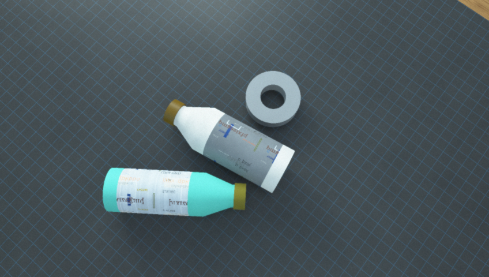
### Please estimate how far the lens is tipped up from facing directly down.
13 degrees

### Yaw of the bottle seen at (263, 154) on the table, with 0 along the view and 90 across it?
62 degrees

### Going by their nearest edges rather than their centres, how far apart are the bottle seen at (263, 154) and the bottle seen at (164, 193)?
0.5 cm

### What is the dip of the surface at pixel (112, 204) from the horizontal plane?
46 degrees

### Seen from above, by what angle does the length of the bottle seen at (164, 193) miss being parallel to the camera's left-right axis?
3 degrees

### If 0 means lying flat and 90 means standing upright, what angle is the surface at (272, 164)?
7 degrees

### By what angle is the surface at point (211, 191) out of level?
22 degrees

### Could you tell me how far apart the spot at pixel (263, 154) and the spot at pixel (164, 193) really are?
11.5 cm

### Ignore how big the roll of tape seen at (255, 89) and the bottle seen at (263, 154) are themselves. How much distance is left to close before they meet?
1.7 cm

